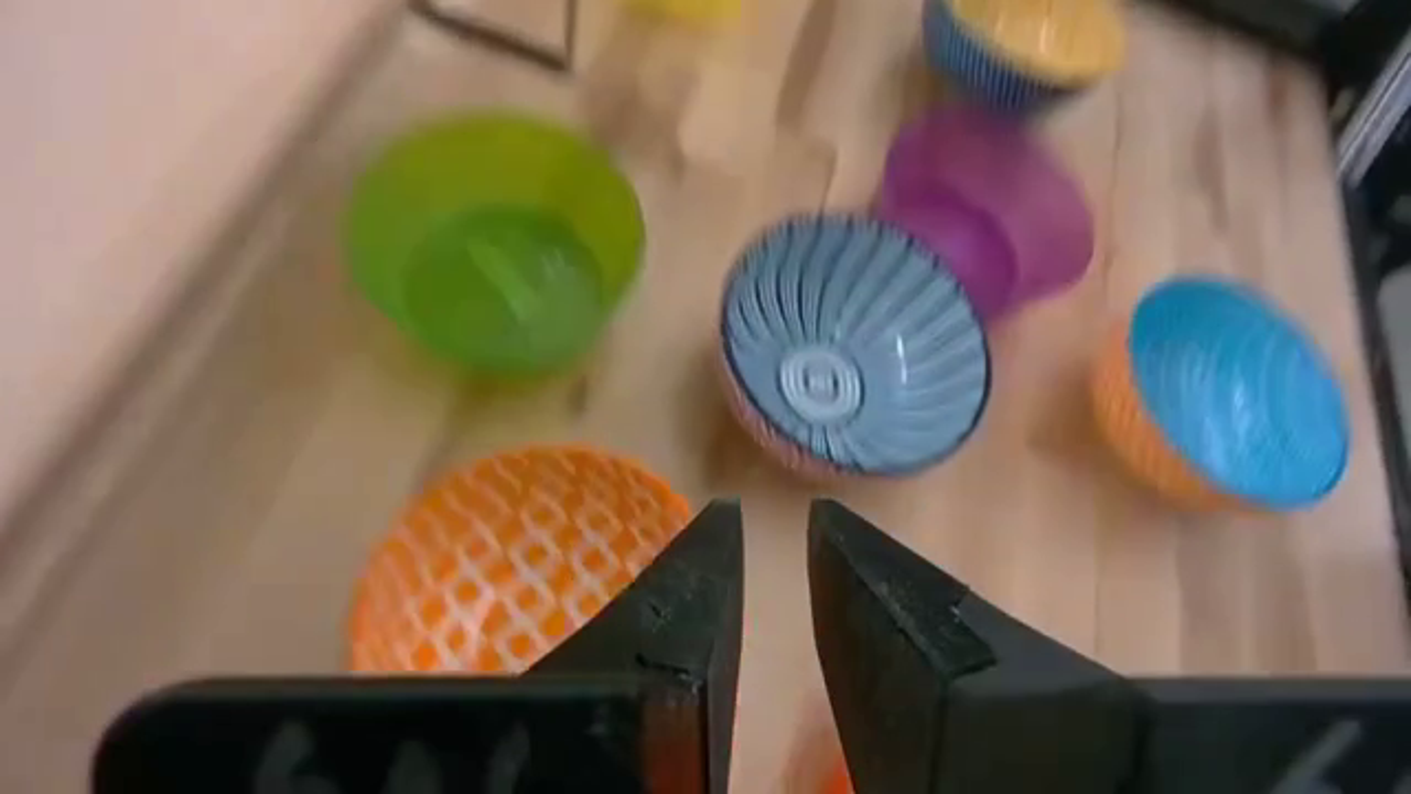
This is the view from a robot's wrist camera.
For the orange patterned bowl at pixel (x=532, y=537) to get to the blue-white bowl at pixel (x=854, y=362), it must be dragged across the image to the right.
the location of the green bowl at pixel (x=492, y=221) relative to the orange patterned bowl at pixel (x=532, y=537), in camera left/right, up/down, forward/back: 4.1 cm to the left, 13.5 cm up and 8.8 cm forward
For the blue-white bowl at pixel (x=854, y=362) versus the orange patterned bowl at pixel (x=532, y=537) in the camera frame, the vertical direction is up.
